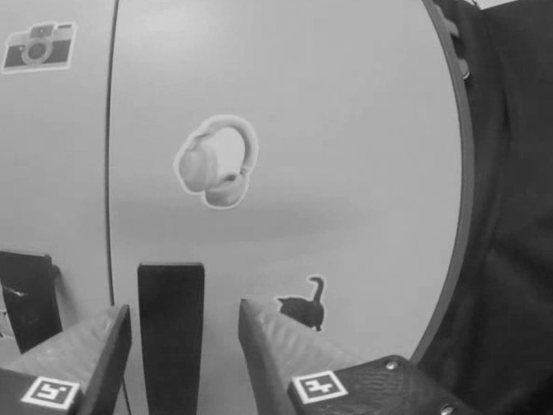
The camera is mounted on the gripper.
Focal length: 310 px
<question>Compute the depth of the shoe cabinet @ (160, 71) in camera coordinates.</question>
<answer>Looks like 5.9 inches.</answer>
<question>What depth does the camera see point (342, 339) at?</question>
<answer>Point (342, 339) sits about 8.1 inches away.</answer>
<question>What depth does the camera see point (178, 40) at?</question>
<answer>Somewhere near 6.0 inches.</answer>
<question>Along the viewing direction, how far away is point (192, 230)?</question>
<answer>About 6.4 inches from the camera.</answer>
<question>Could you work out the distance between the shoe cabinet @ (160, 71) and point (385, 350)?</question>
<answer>Roughly 11.4 inches.</answer>
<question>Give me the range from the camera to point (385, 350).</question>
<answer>Its depth is about 8.7 inches.</answer>
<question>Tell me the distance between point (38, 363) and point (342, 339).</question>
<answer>Best guess: 7.7 inches.</answer>
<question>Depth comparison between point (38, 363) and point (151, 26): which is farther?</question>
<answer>Point (151, 26) lies farther out.</answer>
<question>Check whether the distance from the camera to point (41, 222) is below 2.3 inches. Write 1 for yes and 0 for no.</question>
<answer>0</answer>
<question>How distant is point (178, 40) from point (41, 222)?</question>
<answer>I'd say 6.0 inches.</answer>
